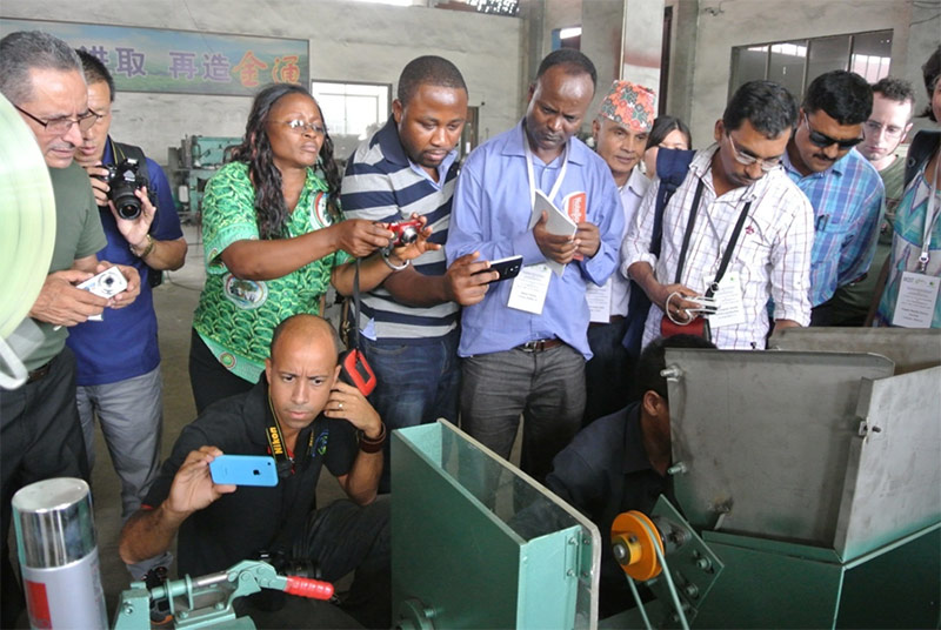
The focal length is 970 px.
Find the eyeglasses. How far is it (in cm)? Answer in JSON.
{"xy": [64, 122], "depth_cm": 177.7}
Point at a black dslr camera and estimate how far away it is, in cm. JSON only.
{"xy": [125, 187], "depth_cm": 230.6}
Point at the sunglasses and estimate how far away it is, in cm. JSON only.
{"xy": [827, 139], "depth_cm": 251.9}
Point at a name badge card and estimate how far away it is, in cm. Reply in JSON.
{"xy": [728, 303], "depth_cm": 244.7}
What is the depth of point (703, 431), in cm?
170.5
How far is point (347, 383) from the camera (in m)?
2.252
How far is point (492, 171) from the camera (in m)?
2.441
